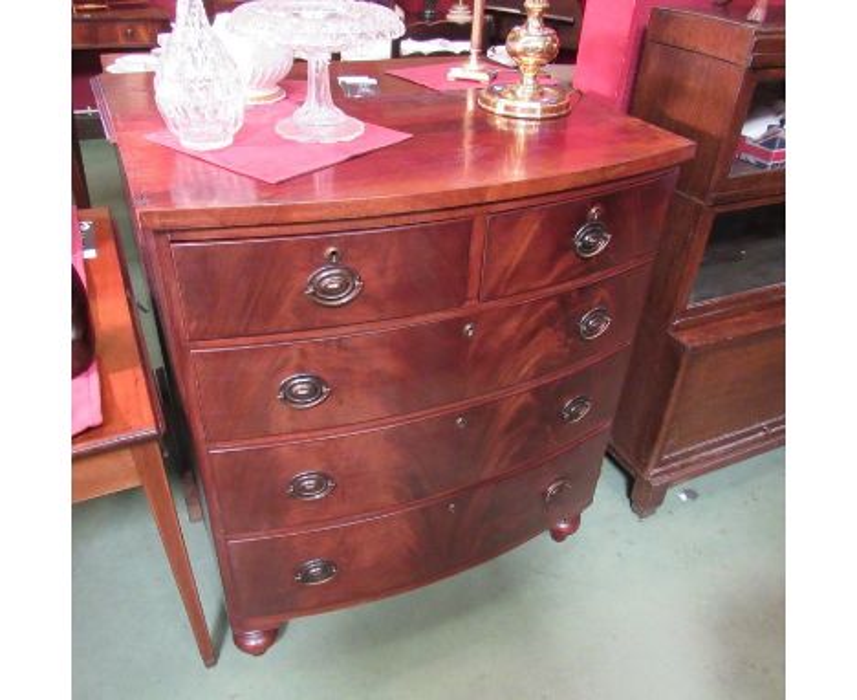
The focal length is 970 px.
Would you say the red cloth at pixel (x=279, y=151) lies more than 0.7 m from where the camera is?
yes
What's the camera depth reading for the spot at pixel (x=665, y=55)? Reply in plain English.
It's 2.11 m away.
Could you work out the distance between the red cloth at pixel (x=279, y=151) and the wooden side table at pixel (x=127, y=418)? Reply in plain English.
approx 0.53 m
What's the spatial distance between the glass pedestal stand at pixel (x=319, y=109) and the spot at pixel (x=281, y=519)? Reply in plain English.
Looks like 0.77 m.
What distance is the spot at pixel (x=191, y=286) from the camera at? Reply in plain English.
Its depth is about 1.53 m.
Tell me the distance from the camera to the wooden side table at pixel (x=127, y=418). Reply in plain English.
That's 1.67 m.
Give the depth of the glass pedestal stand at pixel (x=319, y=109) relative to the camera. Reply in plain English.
Close to 1.77 m.
